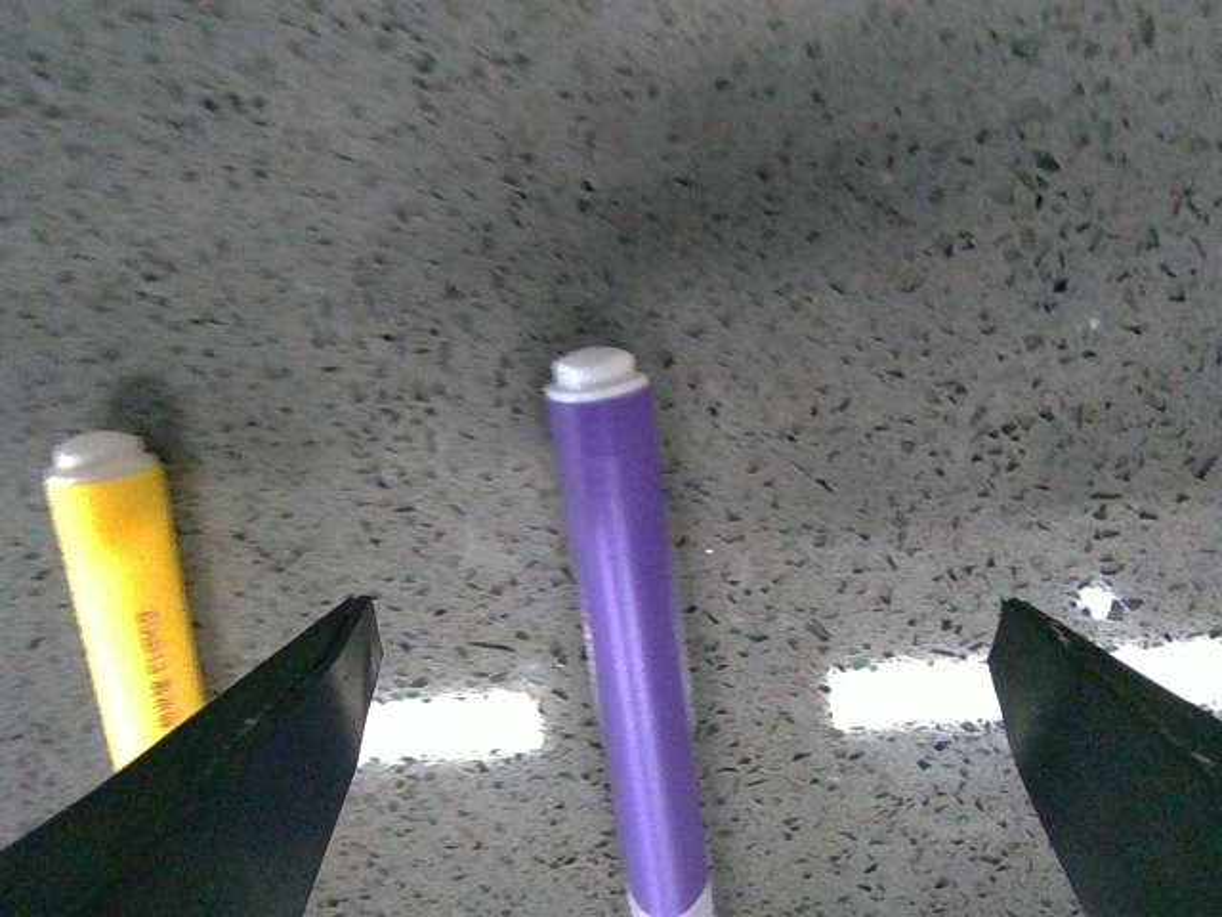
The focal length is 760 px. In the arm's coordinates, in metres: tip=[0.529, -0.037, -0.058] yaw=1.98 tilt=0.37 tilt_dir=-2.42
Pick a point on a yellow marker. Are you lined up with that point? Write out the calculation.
Yellow marker: at (107, 495)
Where the gripper would land: (680, 572)
Error right in the image ≈ -0.093 m
Error up in the image ≈ 0.011 m
Image right, in the arm's axes = (cos(yaw), sin(yaw)) = (cos(1.98), sin(1.98)) = (-0.398, 0.917)
Image up, in the arm's axes = (-sin(yaw), cos(yaw)) = (-0.917, -0.398)
Move = error right × image right + error up × image up = -0.093 × (-0.398, 0.917) + 0.011 × (-0.917, -0.398) = (0.027, -0.090) m
New position = tip + move = (0.529, -0.037) + (0.027, -0.090) = (0.556, -0.127) m
Distance to move = √(0.027² + (-0.090)²) = 0.094 m
Lined up (within 0.02 m)? 0.094 ≥ 0.02, so no
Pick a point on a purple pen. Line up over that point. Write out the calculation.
Purple pen: at (600, 402)
Where the gripper would land: (680, 572)
Error right in the image ≈ -0.013 m
Error up in the image ≈ 0.028 m
Image right, in the arm's axes = (cos(yaw), sin(yaw)) = (cos(1.98), sin(1.98)) = (-0.398, 0.917)
Image up, in the arm's axes = (-sin(yaw), cos(yaw)) = (-0.917, -0.398)
Move = error right × image right + error up × image up = -0.013 × (-0.398, 0.917) + 0.028 × (-0.917, -0.398) = (-0.021, -0.023) m
New position = tip + move = (0.529, -0.037) + (-0.021, -0.023) = (0.508, -0.060) m
Distance to move = √((-0.021)² + (-0.023)²) = 0.031 m
Lined up already (within 0.02 m)? 0.031 ≥ 0.02, so no
